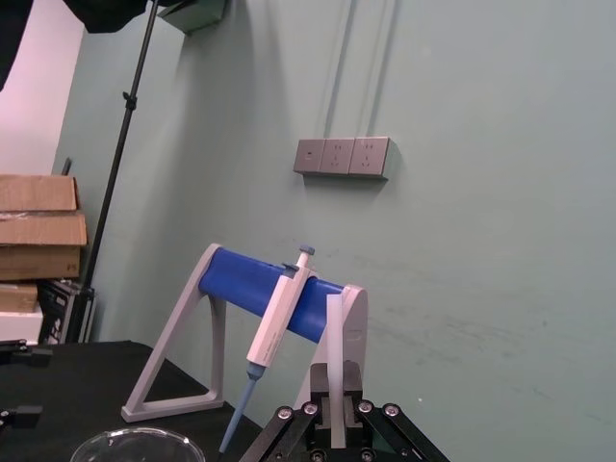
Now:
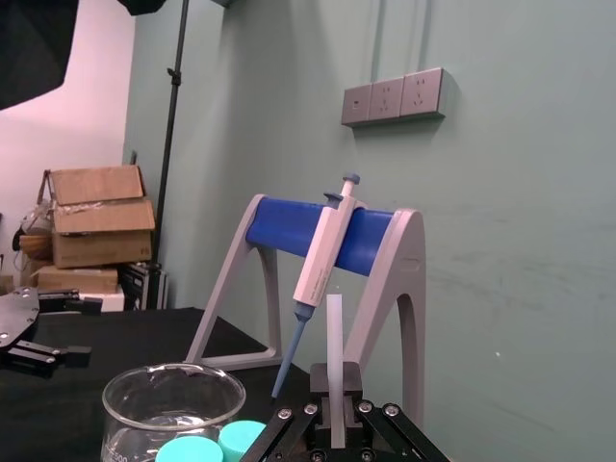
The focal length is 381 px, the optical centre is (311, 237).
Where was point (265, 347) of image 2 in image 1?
[206, 390]
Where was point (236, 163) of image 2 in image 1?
[183, 189]
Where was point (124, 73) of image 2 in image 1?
[66, 76]
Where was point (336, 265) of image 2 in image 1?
[288, 328]
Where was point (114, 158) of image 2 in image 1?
[44, 164]
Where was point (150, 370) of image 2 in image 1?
[111, 435]
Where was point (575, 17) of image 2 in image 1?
[496, 117]
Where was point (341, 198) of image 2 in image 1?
[297, 269]
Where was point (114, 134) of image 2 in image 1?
[47, 137]
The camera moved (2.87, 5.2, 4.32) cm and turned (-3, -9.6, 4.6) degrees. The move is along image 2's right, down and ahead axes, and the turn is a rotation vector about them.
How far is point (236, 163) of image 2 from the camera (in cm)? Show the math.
Same point in image 1: (183, 189)
Lens distortion: small
With the camera's turn undone = (183, 189) rotated by (3, 9.6, -4.6) degrees = (246, 179)
Parallax in y = 179 - 163 = 16 px
Pixels from centre = 179 - 237 = -58 px
Depth = (focal length * move down - pixels from centre * move ahead) / parallax = (381 * 5.2 - (-58) * 4.32) / 16 = (1981.2 - (-250.56)) / 16 = 2231.76 / 16 = 139.5 cm
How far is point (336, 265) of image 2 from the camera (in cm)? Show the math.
Same point in image 1: (288, 328)
Lens distortion: small
With the camera's turn undone = (288, 328) rotated by (3, 9.6, -4.6) degrees = (358, 307)
Parallax in y = 307 - 265 = 42 px
Pixels from centre = 307 - 237 = 70 px
Depth = (focal length * move down - pixels from centre * move ahead) / parallax = (381 * 5.2 - 70 * 4.32) / 42 = (1981.2 - 302.4) / 42 = 1678.8 / 42 = 40.0 cm
